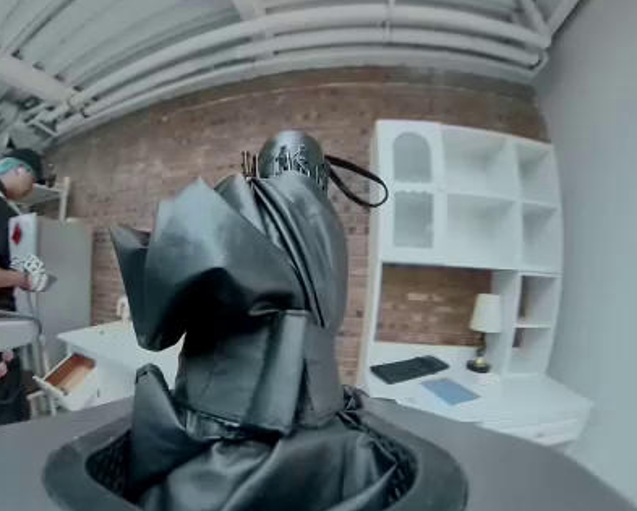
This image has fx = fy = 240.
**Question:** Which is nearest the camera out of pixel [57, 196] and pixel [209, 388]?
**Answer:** pixel [209, 388]

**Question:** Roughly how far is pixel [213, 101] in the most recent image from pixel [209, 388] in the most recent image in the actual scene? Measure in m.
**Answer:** 1.973

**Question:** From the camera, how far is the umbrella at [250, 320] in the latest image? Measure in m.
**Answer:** 0.077

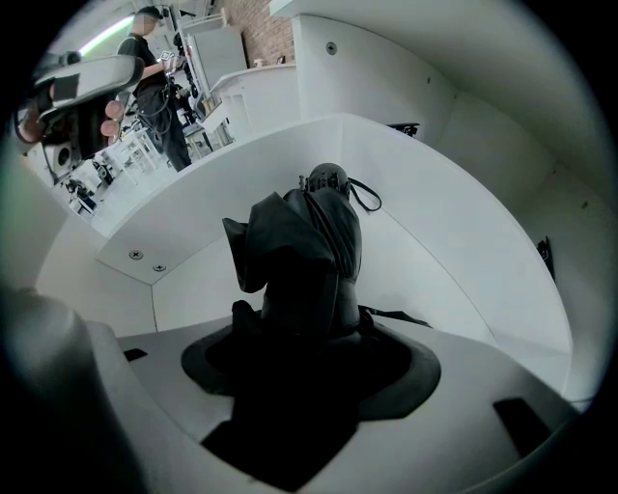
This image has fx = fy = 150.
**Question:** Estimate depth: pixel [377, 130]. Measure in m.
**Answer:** 0.108

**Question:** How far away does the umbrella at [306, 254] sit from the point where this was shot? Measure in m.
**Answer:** 0.090

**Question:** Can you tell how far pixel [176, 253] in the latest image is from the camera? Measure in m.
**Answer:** 0.122

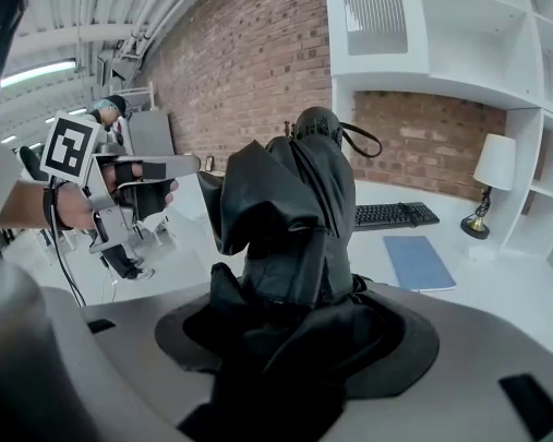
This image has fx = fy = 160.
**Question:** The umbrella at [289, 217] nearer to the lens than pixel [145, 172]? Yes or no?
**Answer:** Yes.

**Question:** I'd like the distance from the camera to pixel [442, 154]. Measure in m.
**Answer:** 0.482

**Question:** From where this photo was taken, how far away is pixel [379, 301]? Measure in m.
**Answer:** 0.067

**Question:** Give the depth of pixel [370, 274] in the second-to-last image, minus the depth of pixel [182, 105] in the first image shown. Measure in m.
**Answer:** -1.396

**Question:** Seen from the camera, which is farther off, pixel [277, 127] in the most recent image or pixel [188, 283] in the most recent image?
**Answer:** pixel [188, 283] in the most recent image

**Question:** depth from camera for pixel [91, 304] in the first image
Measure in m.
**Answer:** 1.467

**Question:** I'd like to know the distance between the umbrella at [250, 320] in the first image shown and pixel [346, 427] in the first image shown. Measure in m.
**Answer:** 0.051

